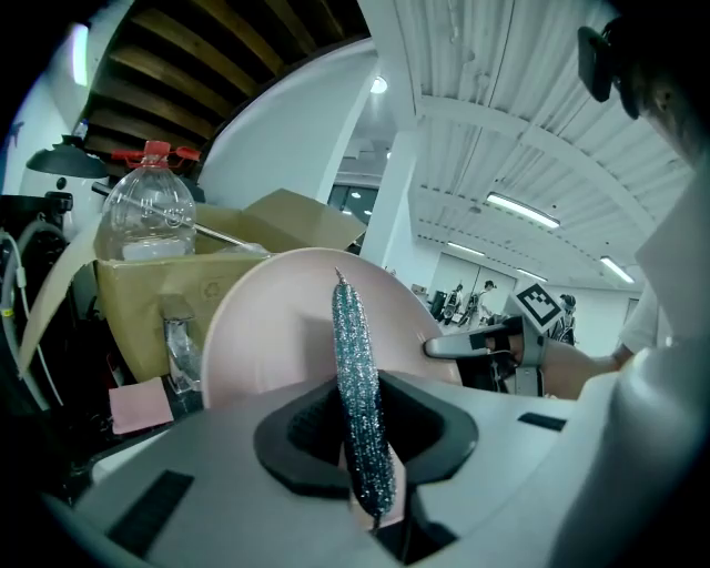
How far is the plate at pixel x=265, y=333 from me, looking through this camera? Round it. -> 0.11 m
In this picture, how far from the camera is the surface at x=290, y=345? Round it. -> 0.12 m
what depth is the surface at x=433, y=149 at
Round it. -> 1.76 m
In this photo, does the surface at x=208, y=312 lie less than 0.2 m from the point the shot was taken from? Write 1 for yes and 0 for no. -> 0
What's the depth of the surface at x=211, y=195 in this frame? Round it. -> 1.13 m
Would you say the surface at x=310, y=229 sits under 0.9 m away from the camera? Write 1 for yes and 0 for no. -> 1
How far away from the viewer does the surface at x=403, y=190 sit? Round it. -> 1.45 m
